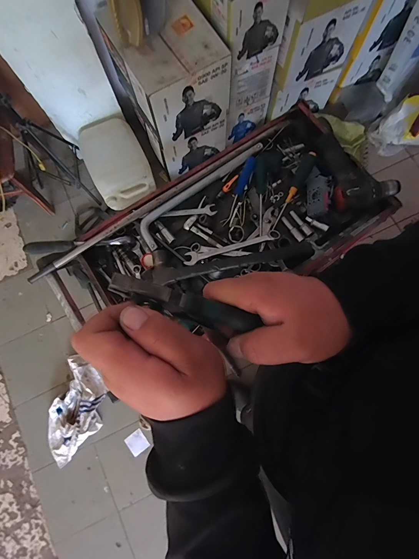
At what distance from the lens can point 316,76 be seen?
4.640ft

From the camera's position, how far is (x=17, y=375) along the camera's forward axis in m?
1.43

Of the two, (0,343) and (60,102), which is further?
(0,343)

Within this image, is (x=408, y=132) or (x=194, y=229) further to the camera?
(x=408, y=132)

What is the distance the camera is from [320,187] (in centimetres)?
72.0

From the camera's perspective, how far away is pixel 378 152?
5.374ft

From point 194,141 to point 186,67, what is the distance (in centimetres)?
37.1

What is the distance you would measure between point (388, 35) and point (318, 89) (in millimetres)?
355

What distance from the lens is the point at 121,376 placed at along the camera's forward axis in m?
0.21

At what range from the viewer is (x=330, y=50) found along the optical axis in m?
1.30

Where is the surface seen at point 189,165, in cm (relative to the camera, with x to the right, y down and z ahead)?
(-10.6, -60.6, 158.5)

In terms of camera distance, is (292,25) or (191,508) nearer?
(191,508)

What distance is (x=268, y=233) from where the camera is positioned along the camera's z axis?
0.71 m

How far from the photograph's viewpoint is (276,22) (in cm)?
110.6

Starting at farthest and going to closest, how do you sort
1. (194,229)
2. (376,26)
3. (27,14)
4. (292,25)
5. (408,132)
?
(408,132) → (376,26) → (292,25) → (27,14) → (194,229)

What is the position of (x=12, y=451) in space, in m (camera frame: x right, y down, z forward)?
(-0.895, 0.781, 1.349)

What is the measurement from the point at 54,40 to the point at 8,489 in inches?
73.09

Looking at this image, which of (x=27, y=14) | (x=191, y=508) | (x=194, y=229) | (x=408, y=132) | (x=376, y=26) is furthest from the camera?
(x=408, y=132)

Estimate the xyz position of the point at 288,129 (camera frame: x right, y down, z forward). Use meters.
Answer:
(0.210, -0.396, 0.786)

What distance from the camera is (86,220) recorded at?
5.230ft

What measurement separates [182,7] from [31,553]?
229.5cm

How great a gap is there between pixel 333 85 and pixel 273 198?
1196 mm

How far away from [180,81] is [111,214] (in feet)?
2.45
